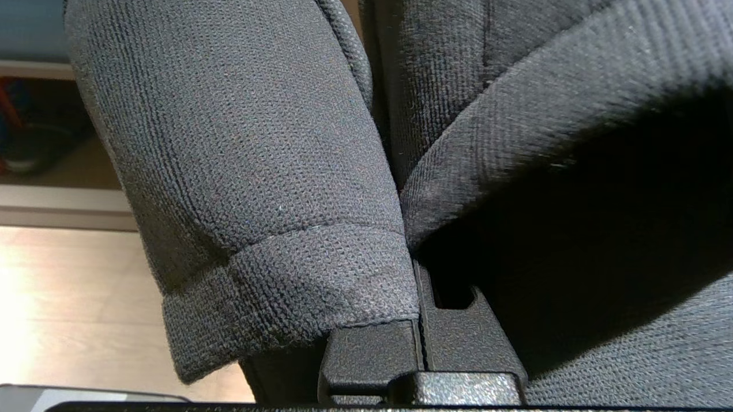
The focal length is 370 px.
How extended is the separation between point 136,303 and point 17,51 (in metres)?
0.52

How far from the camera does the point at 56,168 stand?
97.6cm

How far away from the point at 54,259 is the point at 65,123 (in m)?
0.40

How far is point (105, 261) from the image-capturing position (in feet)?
2.87

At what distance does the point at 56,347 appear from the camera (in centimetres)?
73.1

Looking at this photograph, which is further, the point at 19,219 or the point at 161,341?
the point at 19,219

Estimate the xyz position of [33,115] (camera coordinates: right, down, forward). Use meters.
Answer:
(-0.917, -0.249, 1.012)

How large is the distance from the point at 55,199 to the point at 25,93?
13.56 inches

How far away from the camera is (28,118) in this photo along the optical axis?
39.38 inches

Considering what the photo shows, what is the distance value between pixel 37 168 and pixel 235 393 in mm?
799

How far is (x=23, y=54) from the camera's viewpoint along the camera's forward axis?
658mm

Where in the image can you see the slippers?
(245, 142)

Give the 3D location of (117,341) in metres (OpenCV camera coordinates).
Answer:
(-0.506, 0.275, 0.744)

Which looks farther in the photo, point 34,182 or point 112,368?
point 34,182

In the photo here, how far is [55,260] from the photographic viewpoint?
2.850 feet

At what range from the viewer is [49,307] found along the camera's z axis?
2.580ft

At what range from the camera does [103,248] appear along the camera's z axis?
35.43 inches
